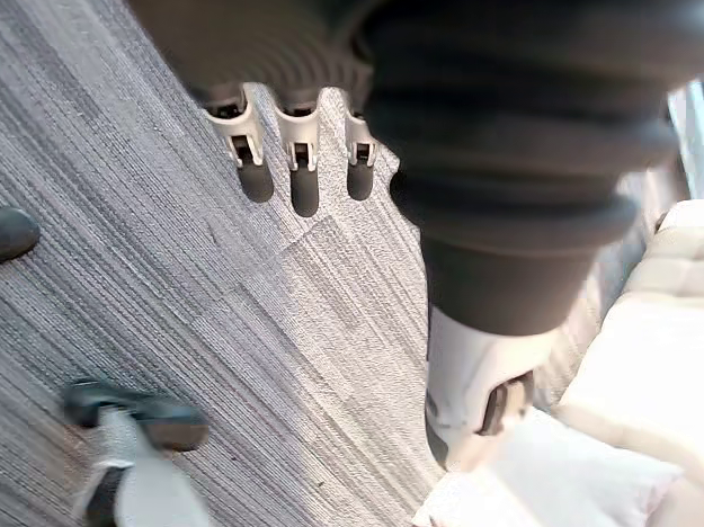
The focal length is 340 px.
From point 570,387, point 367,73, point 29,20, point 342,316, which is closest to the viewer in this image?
point 367,73

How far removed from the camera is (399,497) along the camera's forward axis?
2.486 ft

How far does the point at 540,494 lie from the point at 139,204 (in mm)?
932

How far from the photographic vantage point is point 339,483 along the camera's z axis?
0.684 m

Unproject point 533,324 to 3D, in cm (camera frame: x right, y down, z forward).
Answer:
(4.1, 1.4, 7.5)

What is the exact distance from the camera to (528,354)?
8.0 centimetres

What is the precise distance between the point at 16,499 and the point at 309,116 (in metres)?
0.639

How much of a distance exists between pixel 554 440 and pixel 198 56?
979 mm

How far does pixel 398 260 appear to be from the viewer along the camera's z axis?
76.4cm

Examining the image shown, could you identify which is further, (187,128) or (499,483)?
(499,483)

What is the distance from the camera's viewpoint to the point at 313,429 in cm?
65.9

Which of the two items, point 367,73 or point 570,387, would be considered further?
point 570,387

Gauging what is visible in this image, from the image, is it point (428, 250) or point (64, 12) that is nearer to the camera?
point (428, 250)

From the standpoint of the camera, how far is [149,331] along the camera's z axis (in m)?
0.524

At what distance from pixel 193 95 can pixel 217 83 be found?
1.6 cm

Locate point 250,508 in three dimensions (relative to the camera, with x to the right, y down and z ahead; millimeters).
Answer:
(-178, 431, 596)

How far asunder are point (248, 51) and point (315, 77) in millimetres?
15

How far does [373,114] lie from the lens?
0.069m

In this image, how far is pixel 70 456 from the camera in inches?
18.67

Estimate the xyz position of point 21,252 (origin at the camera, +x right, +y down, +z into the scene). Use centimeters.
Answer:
(-42.2, -1.3, 44.8)

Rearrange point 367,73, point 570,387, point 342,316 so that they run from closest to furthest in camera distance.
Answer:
point 367,73 → point 342,316 → point 570,387

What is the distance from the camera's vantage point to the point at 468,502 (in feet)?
2.454

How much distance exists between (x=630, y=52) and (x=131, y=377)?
62.3 centimetres
